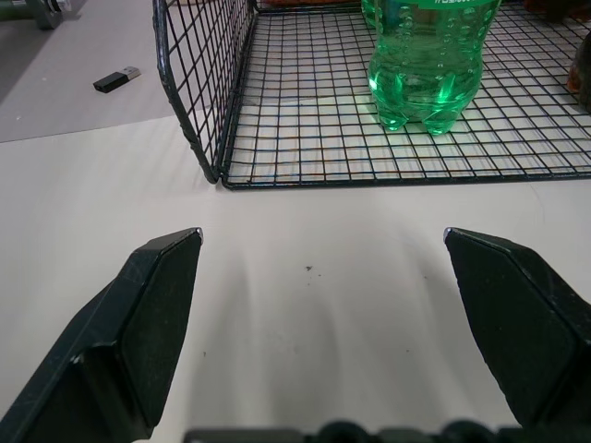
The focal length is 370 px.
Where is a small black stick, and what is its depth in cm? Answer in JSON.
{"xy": [116, 79], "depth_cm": 28.6}
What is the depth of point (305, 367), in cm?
13.0
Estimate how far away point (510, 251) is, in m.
0.08
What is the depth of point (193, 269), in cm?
9.6
